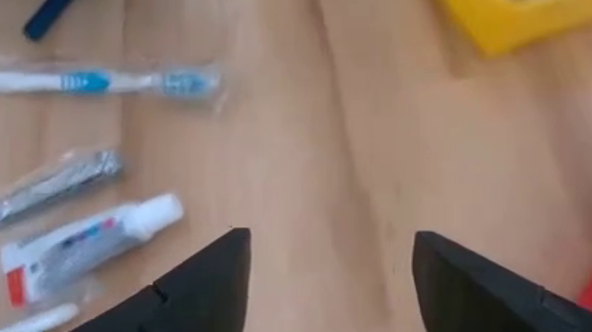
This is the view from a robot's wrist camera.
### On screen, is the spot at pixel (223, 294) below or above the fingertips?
Below

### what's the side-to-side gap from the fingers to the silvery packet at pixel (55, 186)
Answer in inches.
Left: 5.8in

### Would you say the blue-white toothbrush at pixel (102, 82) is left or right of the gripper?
Left

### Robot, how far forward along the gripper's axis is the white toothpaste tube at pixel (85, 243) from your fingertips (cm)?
11.4cm

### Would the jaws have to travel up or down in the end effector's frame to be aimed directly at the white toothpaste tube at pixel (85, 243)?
Down

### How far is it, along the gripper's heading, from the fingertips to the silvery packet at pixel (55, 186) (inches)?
5.7in

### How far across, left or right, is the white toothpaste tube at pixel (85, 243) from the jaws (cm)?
Left: 12.0cm

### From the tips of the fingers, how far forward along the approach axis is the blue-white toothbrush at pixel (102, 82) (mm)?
196mm

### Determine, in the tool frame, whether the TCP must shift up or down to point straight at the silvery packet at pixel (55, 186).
Down

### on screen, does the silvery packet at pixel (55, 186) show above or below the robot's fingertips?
Above

